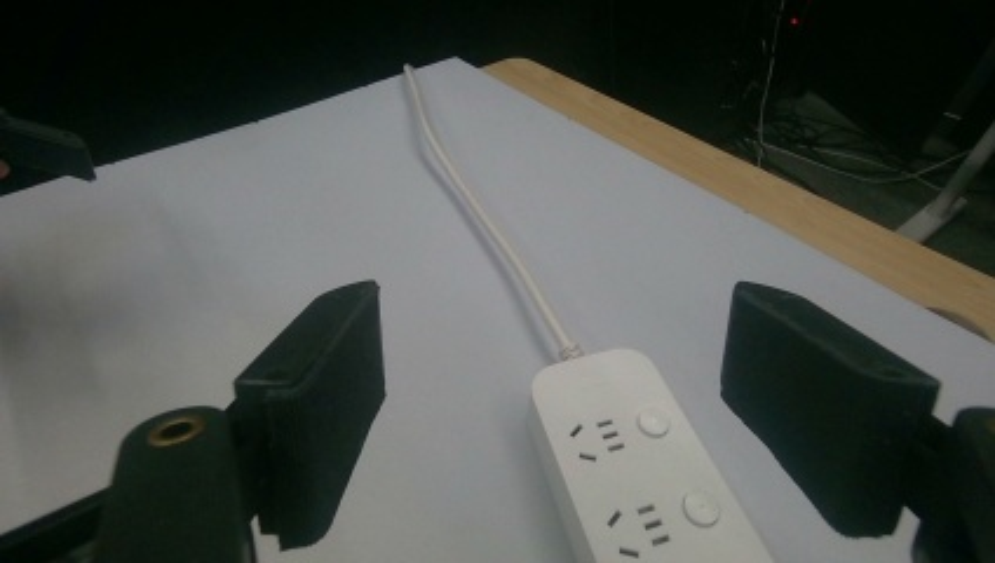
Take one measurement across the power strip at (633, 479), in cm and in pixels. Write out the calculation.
Real size ≈ 7.1 cm
Edge pixels: (565, 521), (697, 441)
Apparent size = √((697 − 565)² + (521 − 441)²) = 154 px
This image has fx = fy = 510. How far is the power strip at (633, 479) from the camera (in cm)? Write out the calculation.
Depth = focal length × real size / apparent size = 510 × 7.1 / 154 = 23.5 cm
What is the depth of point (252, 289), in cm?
34.5
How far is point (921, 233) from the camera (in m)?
1.484
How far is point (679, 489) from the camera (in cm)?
21.9
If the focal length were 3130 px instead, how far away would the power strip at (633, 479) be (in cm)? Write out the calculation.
Depth = focal length × real size / apparent size = 3130 × 7.1 / 154 = 144.3 cm
